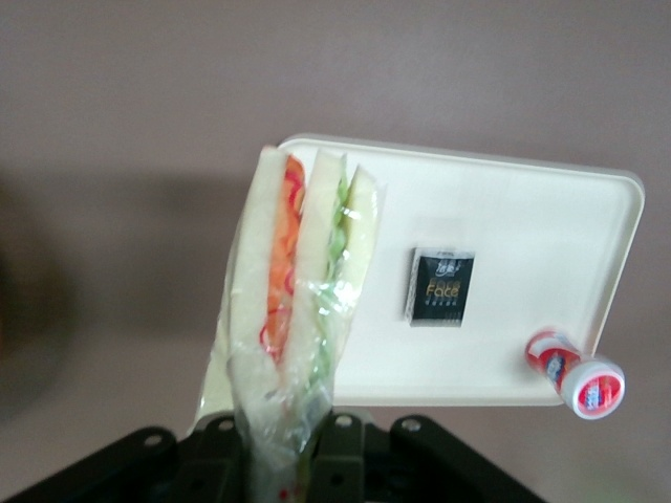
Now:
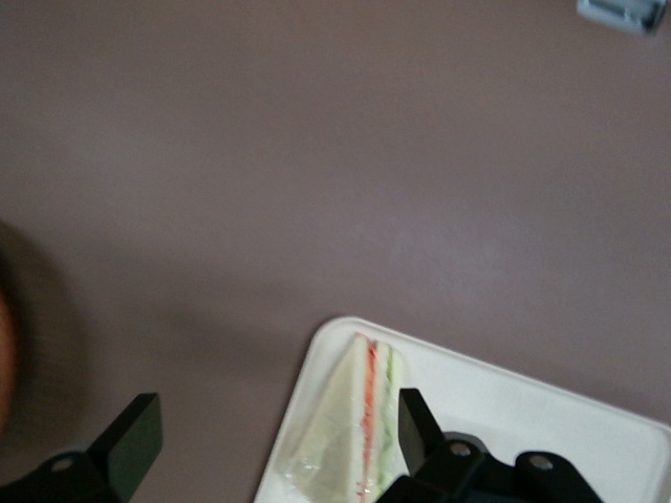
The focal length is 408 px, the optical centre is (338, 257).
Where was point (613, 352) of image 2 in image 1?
[574, 117]
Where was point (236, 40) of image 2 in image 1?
out of view
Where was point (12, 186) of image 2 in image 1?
out of view
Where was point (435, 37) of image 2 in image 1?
out of view
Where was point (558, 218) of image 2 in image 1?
out of view
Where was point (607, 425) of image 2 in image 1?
[570, 191]
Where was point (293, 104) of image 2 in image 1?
out of view
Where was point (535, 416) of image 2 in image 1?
[500, 197]
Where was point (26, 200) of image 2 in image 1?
out of view
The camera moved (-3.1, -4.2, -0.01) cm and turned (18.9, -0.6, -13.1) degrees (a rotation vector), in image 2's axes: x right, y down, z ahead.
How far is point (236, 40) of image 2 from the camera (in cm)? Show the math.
In image 1: out of view, so can't triangulate
Estimated depth ~ 36.2 cm
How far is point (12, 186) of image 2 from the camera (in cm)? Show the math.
In image 1: out of view, so can't triangulate
Estimated depth ~ 34.6 cm
